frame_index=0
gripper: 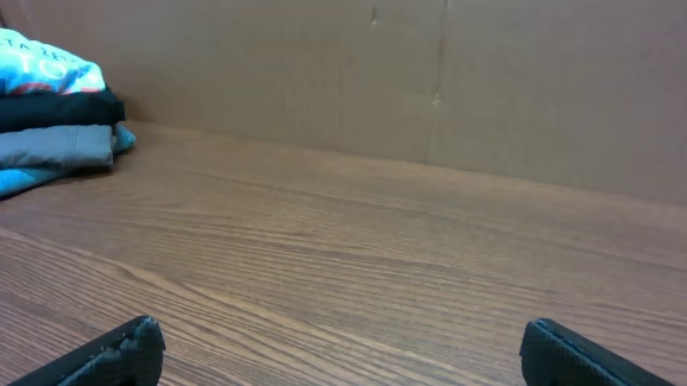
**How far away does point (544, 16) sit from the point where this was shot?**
approximately 48.6 centimeters

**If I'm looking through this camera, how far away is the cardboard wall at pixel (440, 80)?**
approximately 56.4 centimeters

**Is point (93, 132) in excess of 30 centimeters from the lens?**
yes

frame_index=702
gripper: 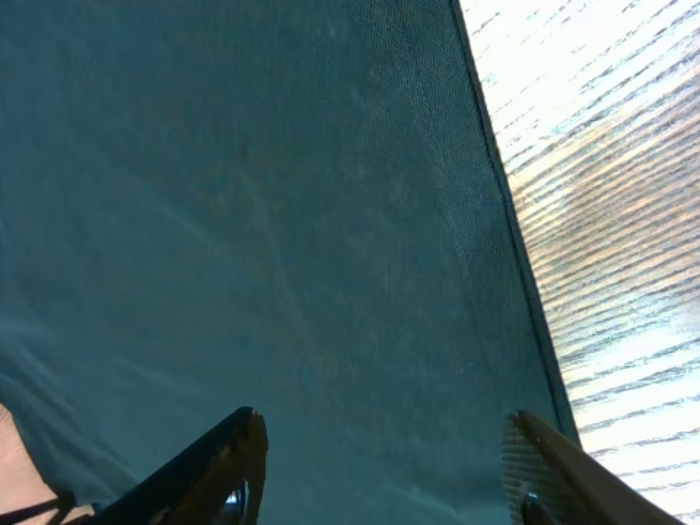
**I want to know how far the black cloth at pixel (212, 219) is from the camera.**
approximately 23.0 centimeters

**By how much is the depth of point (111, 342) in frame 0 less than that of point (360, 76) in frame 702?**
8.0 centimeters

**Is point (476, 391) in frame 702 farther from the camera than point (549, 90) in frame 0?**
no

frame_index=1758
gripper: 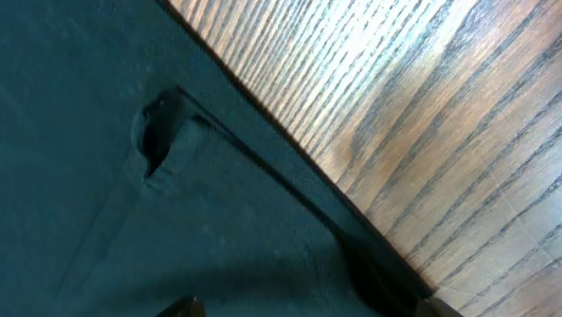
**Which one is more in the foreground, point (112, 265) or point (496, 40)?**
point (496, 40)

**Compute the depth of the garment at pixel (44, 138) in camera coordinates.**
approximately 22.0 centimeters

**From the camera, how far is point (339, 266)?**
approximately 16.7 centimeters

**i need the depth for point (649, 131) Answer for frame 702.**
approximately 11.6 centimeters

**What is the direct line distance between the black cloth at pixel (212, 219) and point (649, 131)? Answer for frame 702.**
approximately 18.3 centimeters

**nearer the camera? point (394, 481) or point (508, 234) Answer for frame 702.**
point (508, 234)

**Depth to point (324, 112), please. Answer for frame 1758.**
approximately 14.7 centimeters

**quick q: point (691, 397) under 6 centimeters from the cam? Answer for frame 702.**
no

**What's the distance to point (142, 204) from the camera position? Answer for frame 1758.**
approximately 20.8 centimeters

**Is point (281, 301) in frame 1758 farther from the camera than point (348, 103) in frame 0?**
no

